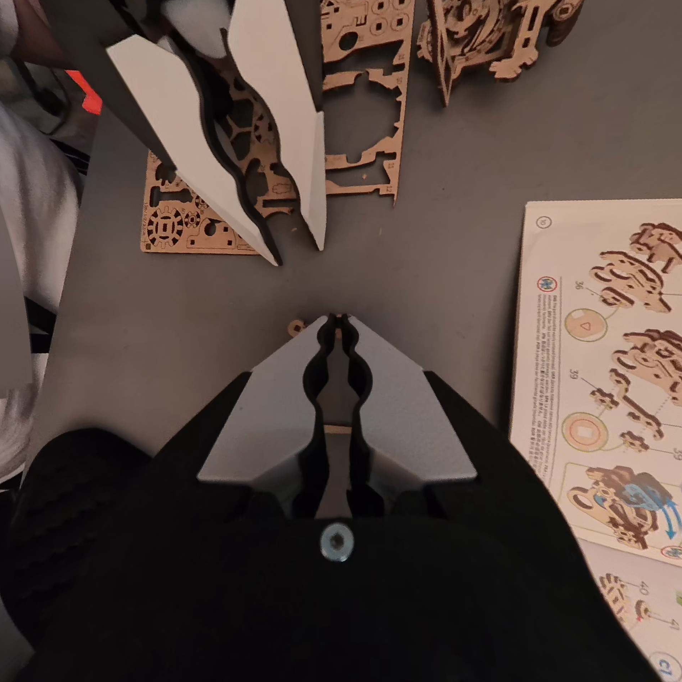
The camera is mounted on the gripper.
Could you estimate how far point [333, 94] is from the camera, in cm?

About 18.6 cm.

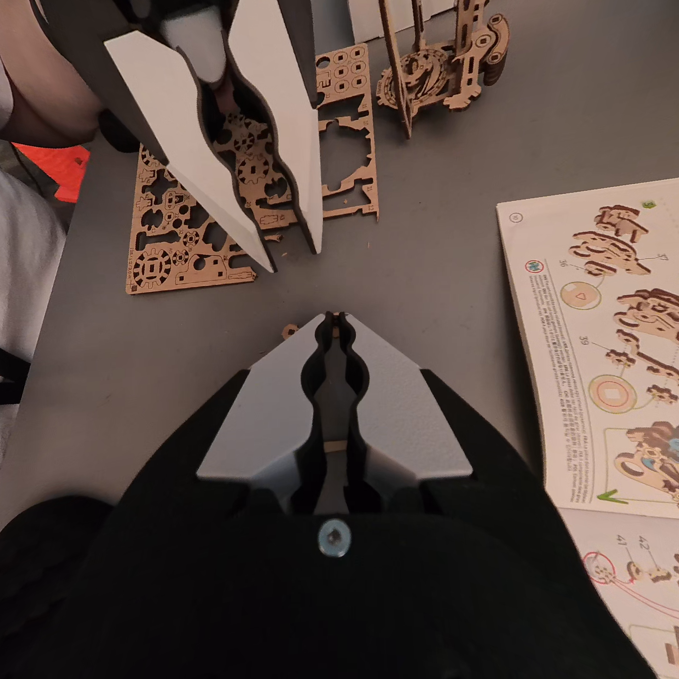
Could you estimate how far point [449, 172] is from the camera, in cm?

About 17.4 cm.

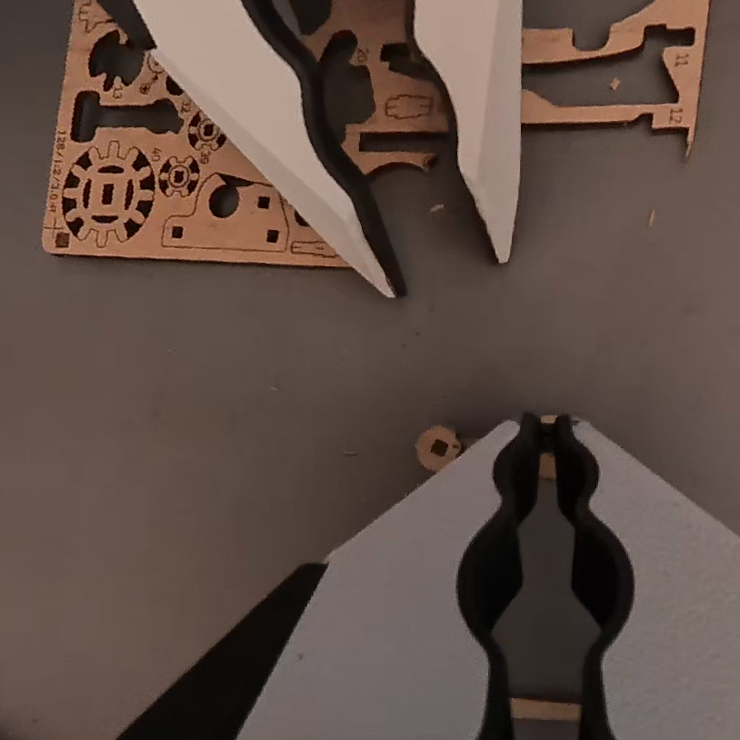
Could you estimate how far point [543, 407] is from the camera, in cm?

About 16.6 cm.

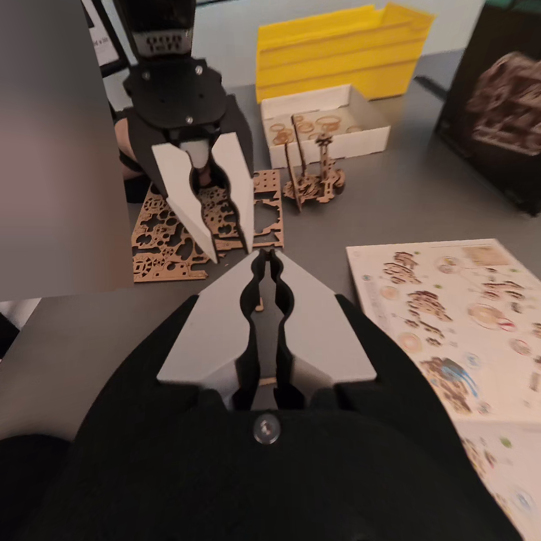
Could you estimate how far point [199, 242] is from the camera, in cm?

About 19.1 cm.

